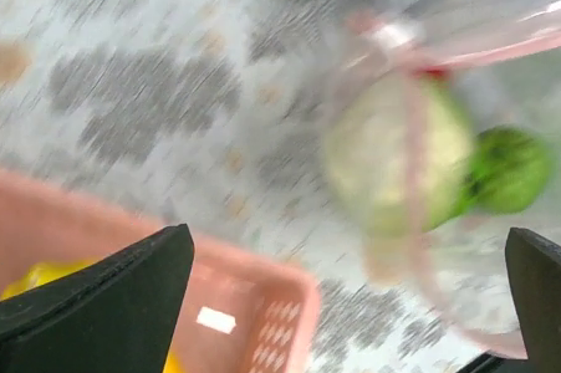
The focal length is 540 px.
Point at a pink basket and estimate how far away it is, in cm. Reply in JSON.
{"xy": [24, 224], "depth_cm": 33.9}
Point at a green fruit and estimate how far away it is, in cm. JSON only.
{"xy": [511, 159], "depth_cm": 42.3}
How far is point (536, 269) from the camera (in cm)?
12.5
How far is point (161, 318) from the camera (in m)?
0.13
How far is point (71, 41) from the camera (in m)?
0.38
